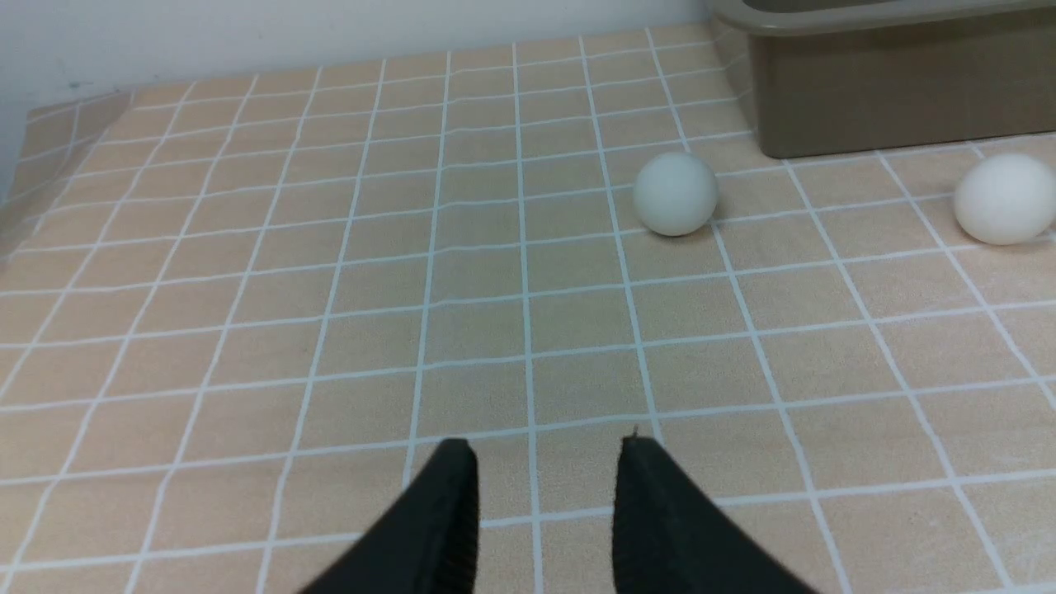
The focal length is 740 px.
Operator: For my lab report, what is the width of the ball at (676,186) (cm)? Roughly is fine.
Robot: 4 cm.
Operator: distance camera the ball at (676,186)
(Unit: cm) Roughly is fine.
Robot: 35 cm.
